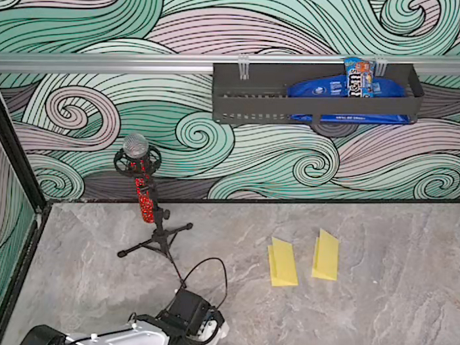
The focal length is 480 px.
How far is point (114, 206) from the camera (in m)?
1.241
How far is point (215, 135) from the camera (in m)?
1.142
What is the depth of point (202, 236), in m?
1.173
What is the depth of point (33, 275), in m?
1.089
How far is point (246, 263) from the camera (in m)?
1.108
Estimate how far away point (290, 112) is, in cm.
91.0
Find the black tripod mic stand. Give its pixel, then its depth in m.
(143, 160), 0.979 m
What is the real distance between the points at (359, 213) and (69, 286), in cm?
72.0
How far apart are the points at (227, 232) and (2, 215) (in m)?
0.524
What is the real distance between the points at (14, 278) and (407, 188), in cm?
101.2
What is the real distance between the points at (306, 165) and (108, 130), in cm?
49.0
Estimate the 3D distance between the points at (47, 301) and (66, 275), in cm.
7.4
